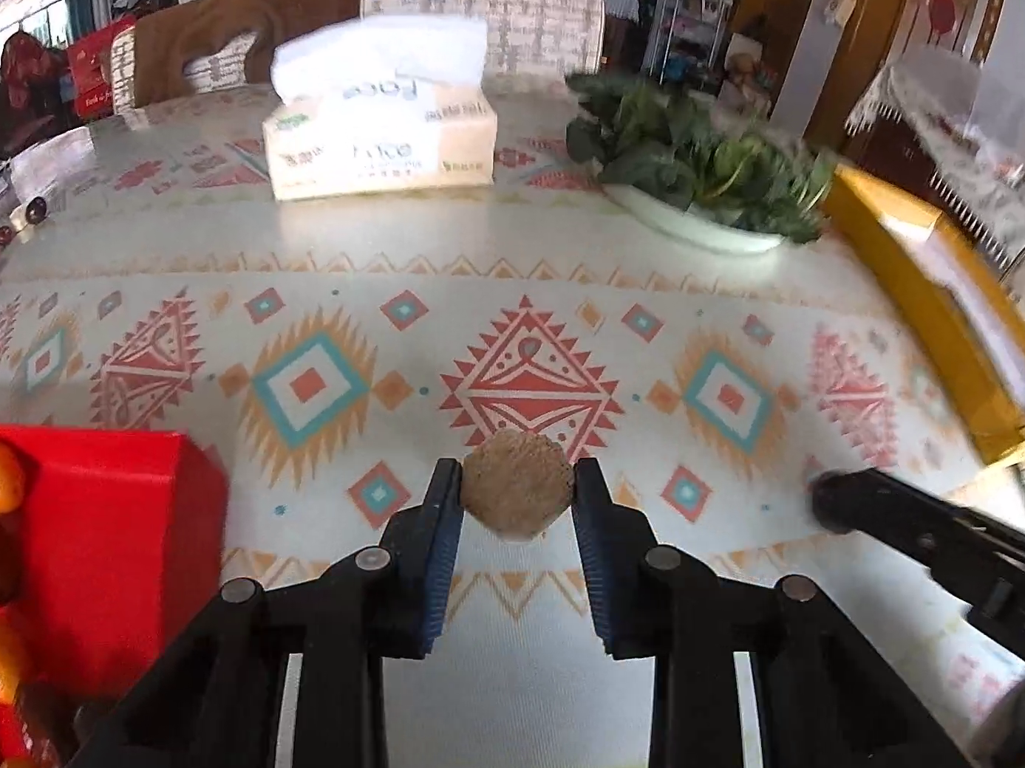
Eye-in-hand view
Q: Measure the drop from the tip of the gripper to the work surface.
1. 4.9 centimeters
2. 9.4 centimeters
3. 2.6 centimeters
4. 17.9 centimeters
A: 3.
